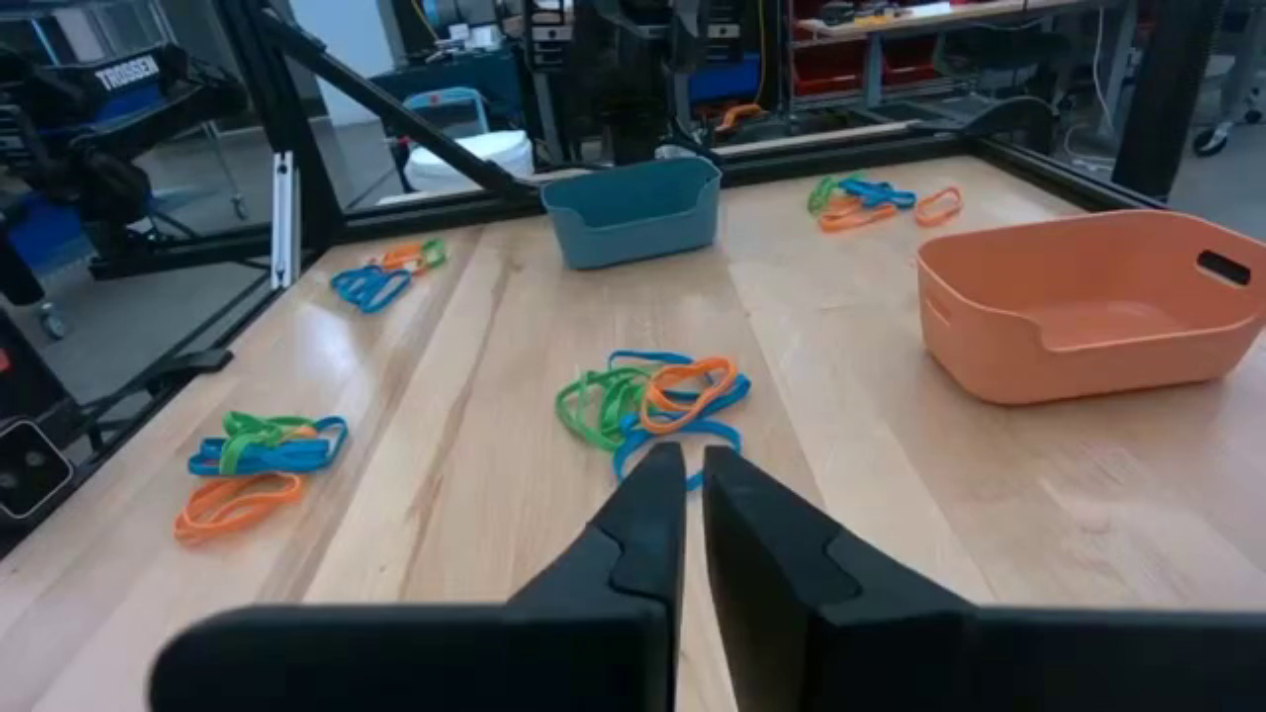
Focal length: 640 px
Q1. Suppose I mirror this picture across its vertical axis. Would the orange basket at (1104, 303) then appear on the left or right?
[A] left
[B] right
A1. A

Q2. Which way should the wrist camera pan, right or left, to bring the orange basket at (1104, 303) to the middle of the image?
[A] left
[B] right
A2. B

